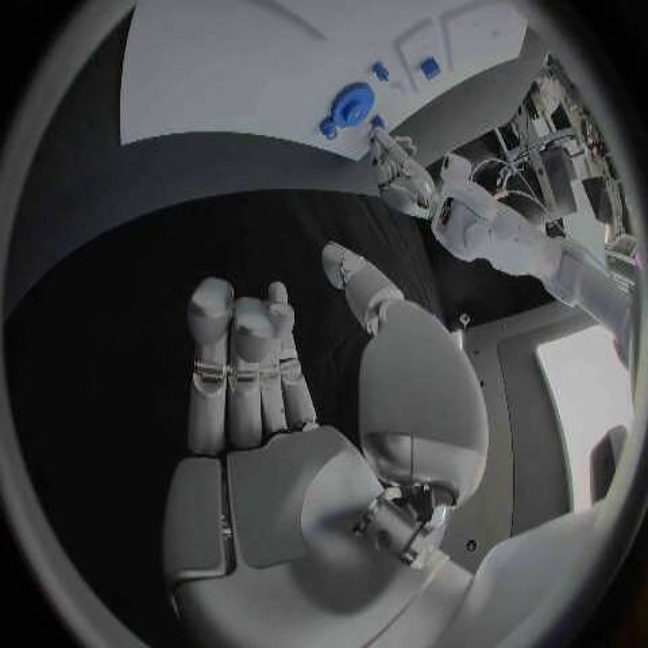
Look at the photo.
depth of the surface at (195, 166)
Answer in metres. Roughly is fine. Its depth is about 0.15 metres.
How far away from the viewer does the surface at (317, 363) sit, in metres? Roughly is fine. About 0.70 metres from the camera.
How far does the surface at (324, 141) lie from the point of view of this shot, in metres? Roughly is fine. 0.23 metres or so.
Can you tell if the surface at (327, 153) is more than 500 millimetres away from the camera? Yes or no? No
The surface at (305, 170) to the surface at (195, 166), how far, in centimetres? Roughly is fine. It comes to 20 centimetres.
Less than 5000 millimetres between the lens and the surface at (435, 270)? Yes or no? Yes
